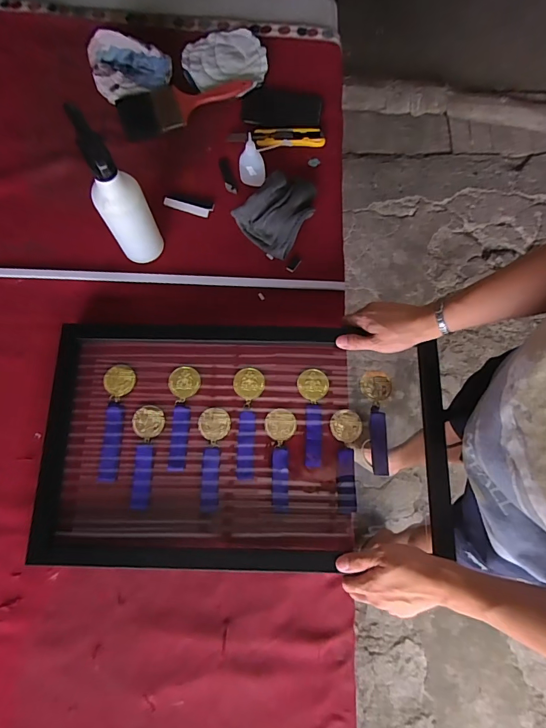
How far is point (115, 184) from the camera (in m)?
0.520
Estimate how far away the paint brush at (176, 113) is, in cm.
74.1
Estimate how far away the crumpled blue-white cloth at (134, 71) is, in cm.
72.0
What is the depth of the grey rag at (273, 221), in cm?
66.8
